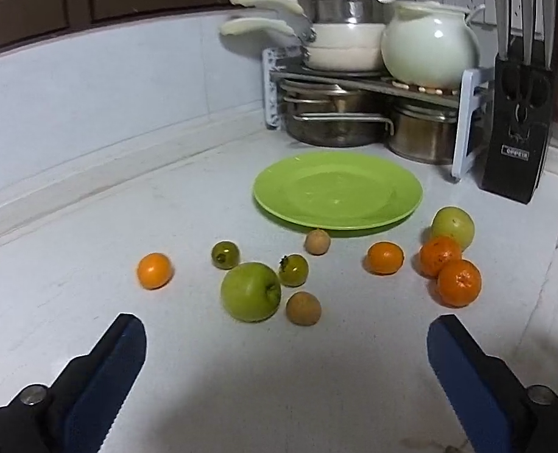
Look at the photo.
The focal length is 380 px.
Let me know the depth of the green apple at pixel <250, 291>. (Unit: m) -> Maybe 0.291 m.
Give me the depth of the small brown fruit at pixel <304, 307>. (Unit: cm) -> Estimated at 30.0 cm.
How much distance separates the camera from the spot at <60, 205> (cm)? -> The camera is 50.5 cm from the spot at <60, 205>.
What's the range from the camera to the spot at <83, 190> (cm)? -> Around 52.8 cm.
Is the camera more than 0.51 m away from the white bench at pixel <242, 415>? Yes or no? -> no
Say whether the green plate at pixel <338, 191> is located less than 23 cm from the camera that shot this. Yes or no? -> no
